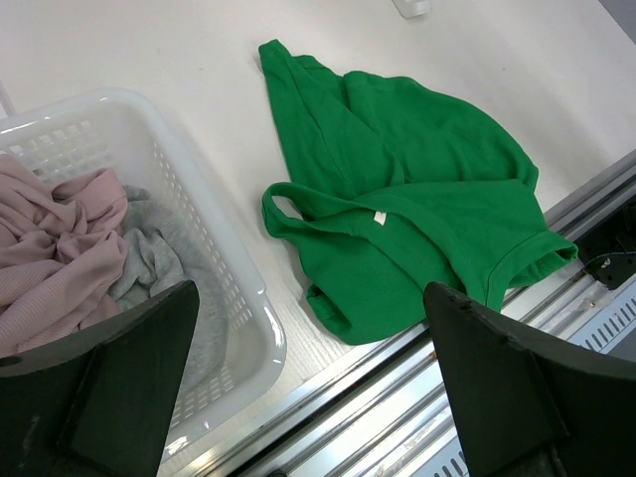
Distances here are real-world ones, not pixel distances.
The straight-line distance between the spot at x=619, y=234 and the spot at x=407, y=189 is 28.5 centimeters.
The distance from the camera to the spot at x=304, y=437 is 35.8 centimeters.
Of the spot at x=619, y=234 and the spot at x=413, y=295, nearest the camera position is the spot at x=413, y=295.
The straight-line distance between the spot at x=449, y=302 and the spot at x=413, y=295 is 27.7 centimeters.
